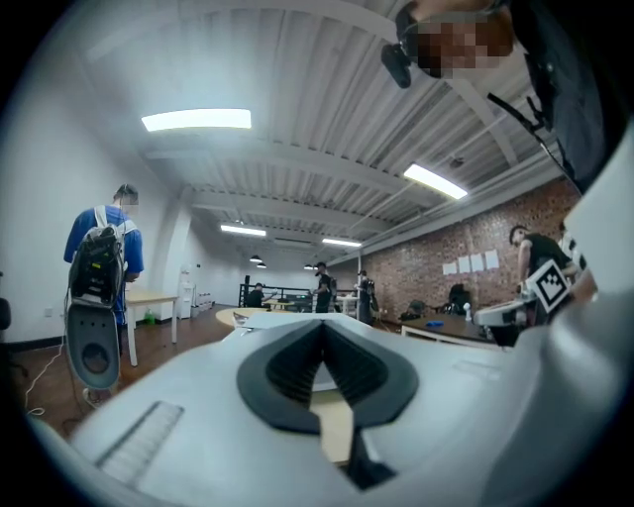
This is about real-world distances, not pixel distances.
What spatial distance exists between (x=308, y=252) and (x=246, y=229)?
102.64 inches

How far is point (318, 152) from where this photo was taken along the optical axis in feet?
6.097

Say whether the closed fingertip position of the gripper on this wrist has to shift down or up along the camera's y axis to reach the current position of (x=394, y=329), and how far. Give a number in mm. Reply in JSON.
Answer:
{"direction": "down", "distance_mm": 1909}

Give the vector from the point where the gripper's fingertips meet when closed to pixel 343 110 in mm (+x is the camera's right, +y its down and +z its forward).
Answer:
(287, -1561, 1161)

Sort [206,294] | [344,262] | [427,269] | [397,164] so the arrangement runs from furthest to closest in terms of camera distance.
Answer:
[344,262], [206,294], [427,269], [397,164]

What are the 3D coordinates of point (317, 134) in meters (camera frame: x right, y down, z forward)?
(0.014, -1.431, 1.606)

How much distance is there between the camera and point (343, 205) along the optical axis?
10.769ft

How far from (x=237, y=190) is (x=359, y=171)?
8.032ft

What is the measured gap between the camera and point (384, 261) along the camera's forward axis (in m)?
4.233

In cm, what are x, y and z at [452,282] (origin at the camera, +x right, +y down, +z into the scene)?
(258.7, 67.2, 221.1)

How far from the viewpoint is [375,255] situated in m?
4.668

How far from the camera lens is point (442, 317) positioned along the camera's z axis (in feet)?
4.292

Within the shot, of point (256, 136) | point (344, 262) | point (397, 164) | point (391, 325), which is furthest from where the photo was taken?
point (344, 262)

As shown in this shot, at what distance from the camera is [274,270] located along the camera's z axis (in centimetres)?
500.3

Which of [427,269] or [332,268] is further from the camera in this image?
[332,268]

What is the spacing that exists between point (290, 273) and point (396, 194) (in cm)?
416.6

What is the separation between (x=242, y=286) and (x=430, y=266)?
522.3cm

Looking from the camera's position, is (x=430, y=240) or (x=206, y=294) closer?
(x=430, y=240)

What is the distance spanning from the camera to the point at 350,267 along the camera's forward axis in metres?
5.402

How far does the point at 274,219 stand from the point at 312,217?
140.6 cm

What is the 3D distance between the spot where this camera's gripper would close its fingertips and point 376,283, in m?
4.836

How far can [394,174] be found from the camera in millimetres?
2166

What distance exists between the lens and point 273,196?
3.040 m

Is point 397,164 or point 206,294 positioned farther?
point 206,294

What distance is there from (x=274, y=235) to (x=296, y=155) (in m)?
3.272

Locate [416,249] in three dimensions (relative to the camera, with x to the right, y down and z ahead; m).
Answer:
(2.418, 0.036, 3.192)

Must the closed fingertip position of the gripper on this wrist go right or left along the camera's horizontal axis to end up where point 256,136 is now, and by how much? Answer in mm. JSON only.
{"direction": "left", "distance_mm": 806}
